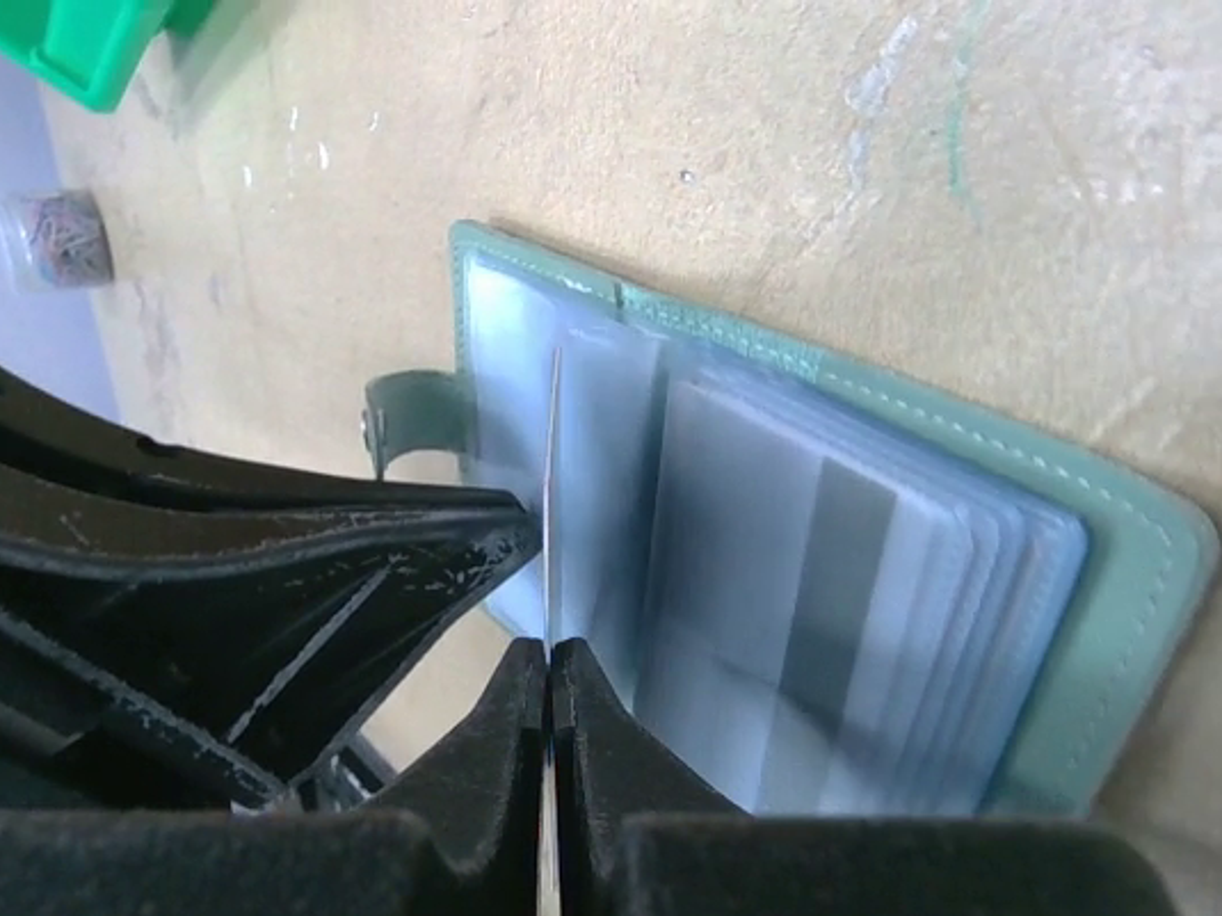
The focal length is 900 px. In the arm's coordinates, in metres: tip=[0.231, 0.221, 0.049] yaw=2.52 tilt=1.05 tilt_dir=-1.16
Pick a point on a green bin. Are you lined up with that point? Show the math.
Green bin: pixel (76, 44)
Going straight down, the gripper lands at: (685, 608)
Offset right in the picture ≈ -0.274 m
Offset up in the picture ≈ 0.111 m
Picture right, in the arm's axes = (cos(yaw), sin(yaw)) = (cos(2.52), sin(2.52)) = (-0.813, 0.582)
Picture up, in the arm's axes = (-sin(yaw), cos(yaw)) = (-0.582, -0.813)
Move = offset right × picture right + offset up × picture up = -0.274 × (-0.813, 0.582) + 0.111 × (-0.582, -0.813) = (0.158, -0.250) m
Target = tip + move = (0.231, 0.221) + (0.158, -0.250) = (0.389, -0.029) m
Length of the move = √(0.158² + (-0.250)²) = 0.296 m
Lined up (within 0.02 m)? 0.296 ≥ 0.02, so no
